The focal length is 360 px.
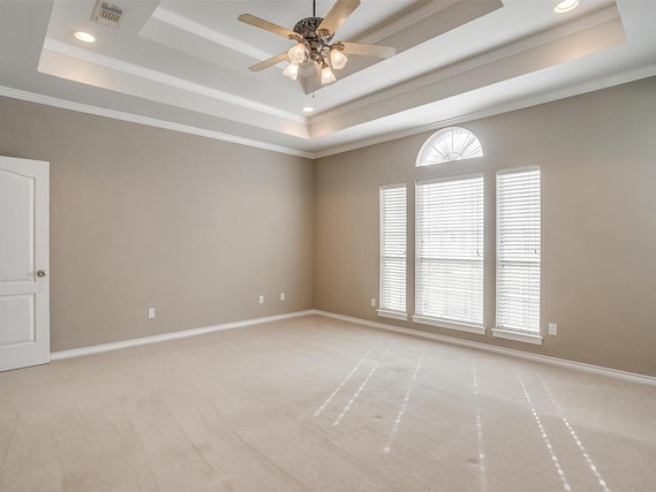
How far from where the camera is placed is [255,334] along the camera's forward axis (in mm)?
5049

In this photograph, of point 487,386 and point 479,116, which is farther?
point 479,116

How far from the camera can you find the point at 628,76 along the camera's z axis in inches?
134

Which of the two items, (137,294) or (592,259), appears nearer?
(592,259)

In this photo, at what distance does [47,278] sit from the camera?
3.77 metres

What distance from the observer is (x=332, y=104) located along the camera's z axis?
4905 mm

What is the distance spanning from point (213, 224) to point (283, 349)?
6.98ft

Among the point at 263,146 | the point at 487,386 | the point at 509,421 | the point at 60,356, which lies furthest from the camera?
the point at 263,146

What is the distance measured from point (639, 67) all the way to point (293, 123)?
393 centimetres

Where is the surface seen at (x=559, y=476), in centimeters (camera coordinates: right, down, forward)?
(130, 130, 205)

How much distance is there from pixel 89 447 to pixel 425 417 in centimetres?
230

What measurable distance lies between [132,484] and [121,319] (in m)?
2.90

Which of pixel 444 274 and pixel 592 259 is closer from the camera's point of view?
pixel 592 259

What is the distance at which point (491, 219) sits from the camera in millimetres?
4380

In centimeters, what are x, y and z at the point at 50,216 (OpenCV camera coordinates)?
(-304, -33, 387)

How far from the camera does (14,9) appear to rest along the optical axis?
2430 mm

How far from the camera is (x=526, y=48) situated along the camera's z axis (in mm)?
3367

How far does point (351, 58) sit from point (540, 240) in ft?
9.45

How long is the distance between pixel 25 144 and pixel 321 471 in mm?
4276

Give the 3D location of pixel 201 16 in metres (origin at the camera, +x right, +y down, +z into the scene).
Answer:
(-1.16, -2.08, 3.24)

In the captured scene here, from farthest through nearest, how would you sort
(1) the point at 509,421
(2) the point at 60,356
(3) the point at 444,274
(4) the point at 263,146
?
(4) the point at 263,146 > (3) the point at 444,274 > (2) the point at 60,356 > (1) the point at 509,421

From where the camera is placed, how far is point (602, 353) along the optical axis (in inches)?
142

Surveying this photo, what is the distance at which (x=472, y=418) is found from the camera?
8.84 feet
